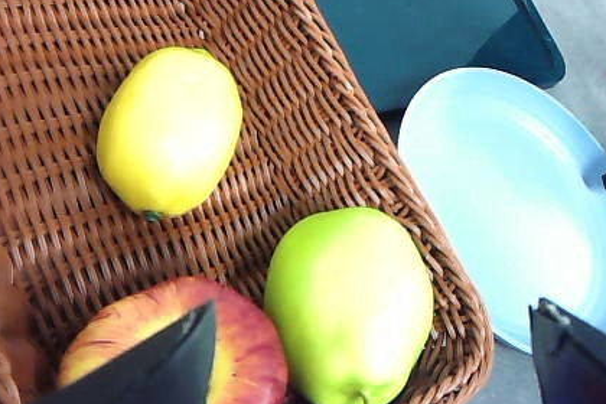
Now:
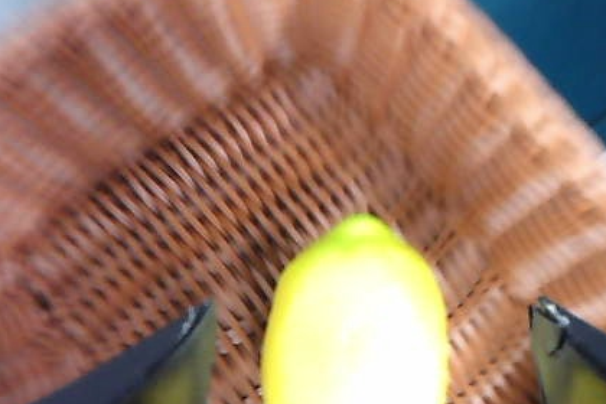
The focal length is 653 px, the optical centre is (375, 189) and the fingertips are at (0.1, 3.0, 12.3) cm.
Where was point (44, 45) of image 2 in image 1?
out of view
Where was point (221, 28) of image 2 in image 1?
out of view
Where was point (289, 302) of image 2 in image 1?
[140, 73]
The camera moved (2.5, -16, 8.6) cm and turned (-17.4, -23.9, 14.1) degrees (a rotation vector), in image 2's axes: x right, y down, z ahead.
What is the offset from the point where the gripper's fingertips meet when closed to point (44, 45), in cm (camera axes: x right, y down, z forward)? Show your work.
In image 1: out of view, so can't triangulate
Depth ≈ 20.4 cm
Right of the camera = (x - centre x) × depth / focal length = (44 - 375) × 20.4 / 653 = -10.3 cm
Down from the camera = (y - centre y) × depth / focal length = (45 - 189) × 20.4 / 653 = -4.5 cm
From the fingertips = (right, down, depth) - fingertips = (-10.3, -4.5, 20.4) - (0.1, 3.0, 12.3) = (-10.4, -7.5, 8.1) cm
Between the fingers? no
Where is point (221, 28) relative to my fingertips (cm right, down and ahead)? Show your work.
In image 1: out of view, so can't triangulate
Depth ≈ 23.8 cm
Right of the camera = (x - centre x) × depth / focal length = (221 - 375) × 23.8 / 653 = -5.6 cm
Down from the camera = (y - centre y) × depth / focal length = (28 - 189) × 23.8 / 653 = -5.9 cm
From the fingertips = (right, down, depth) - fingertips = (-5.6, -5.9, 23.8) - (0.1, 3.0, 12.3) = (-5.7, -8.9, 11.5) cm
Between the fingers? no
